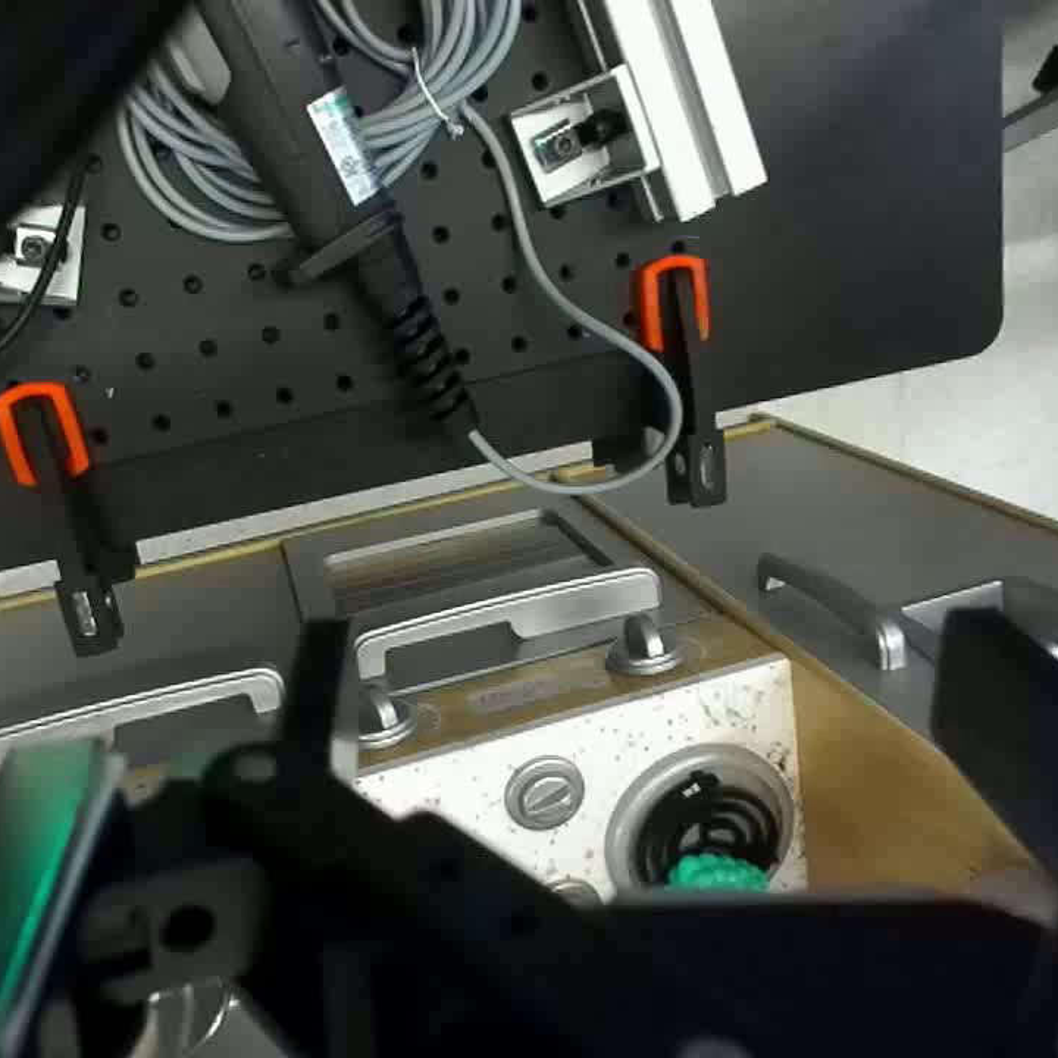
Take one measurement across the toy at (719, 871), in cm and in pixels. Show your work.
Actual size ≈ 6.9 cm
Edge pixels: (668, 870), (768, 873)
Apparent size = √((768 - 668)² + (873 - 870)²) = 100 px
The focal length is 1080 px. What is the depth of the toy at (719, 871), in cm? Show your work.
Distance = focal length · actual size / apparent size = 1080 · 6.9 / 100 = 74.5 cm
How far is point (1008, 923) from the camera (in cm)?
9.4
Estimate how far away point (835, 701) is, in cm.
68.3
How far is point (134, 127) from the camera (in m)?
0.400
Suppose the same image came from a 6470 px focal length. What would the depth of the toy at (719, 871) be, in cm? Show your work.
Distance = focal length · actual size / apparent size = 6470 · 6.9 / 100 = 446.4 cm
